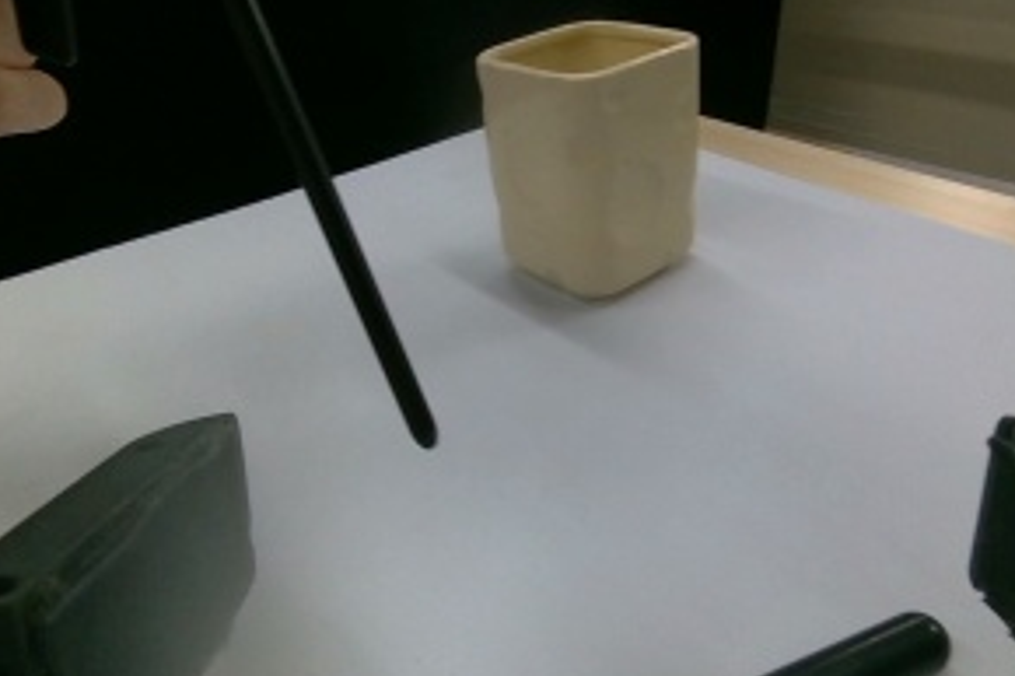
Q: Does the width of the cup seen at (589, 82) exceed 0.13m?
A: no
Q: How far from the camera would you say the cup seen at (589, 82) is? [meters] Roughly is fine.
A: 0.30
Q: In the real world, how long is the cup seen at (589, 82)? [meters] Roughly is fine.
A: 0.14
